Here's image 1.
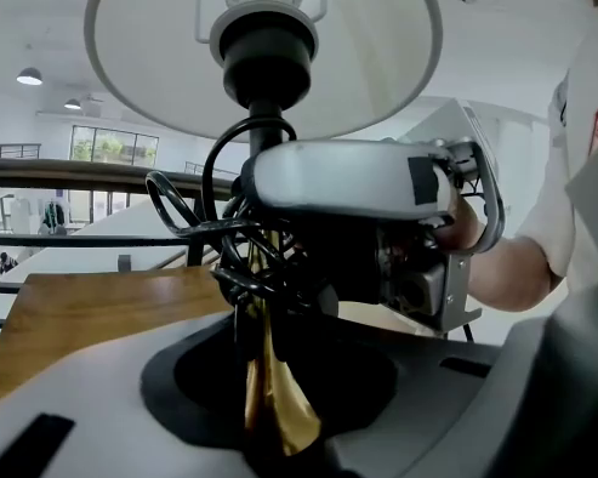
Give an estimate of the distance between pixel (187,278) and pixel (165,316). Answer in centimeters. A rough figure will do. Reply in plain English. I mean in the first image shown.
Measured in 3D, the distance from pixel (187,278) to pixel (165,316) is 16 centimeters.
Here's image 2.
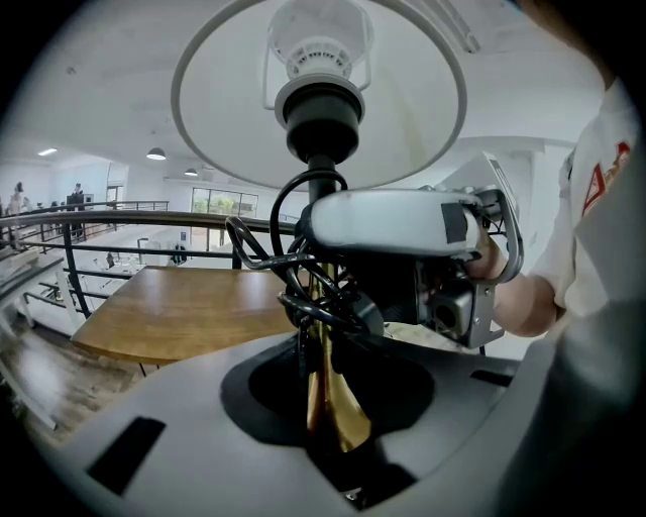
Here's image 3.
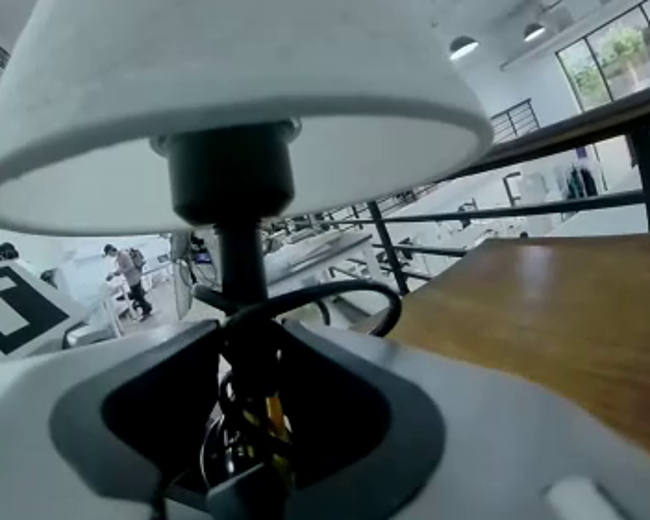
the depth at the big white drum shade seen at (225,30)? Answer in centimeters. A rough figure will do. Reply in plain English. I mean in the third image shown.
The photo places the big white drum shade seen at (225,30) at a depth of 4 centimeters.
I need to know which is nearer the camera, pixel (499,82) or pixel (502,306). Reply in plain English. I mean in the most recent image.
Looking at pixel (499,82) and pixel (502,306), what sits nearer the lens is pixel (502,306).
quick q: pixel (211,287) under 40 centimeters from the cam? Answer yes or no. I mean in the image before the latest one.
No
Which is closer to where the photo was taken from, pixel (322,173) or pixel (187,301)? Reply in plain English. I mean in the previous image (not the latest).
Between pixel (322,173) and pixel (187,301), the one that comes first in depth is pixel (322,173).
